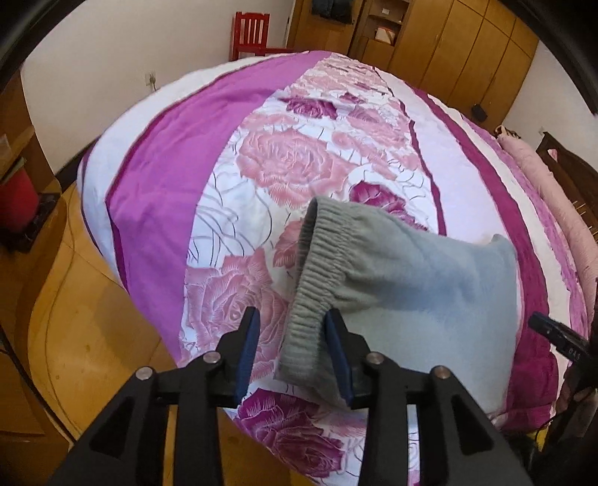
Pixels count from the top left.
Q: Is the spot at pixel <237, 155> more than 10 centimeters from where the picture was taken? (Y/N)
A: Y
Q: Estimate the camera's range to the spot at pixel <116, 168>. Use centimeters. Tell me briefly.
A: Maybe 20.1 centimeters.
Q: Looking at this photo, is the spot at pixel <366, 310> farther from the camera than the spot at pixel <113, 190>? (Y/N)
A: N
Q: So how far away from us is the spot at pixel <310, 148> in this picture (centimeters)? Tell me briefly.
A: Maybe 24.9 centimeters.
Q: Report the depth value at the spot at pixel <338, 240>. Use centimeters. Tell me briefly.
A: 11.5 centimeters, roughly.
Q: Please give distance of the spot at pixel <237, 155> from the spot at pixel <185, 304>. Use centimeters. Tell me briefly.
A: About 15.7 centimeters, straight-line.
Q: how about the spot at pixel <185, 304>, is it farther than 30 centimeters from the camera
(Y/N)
A: N
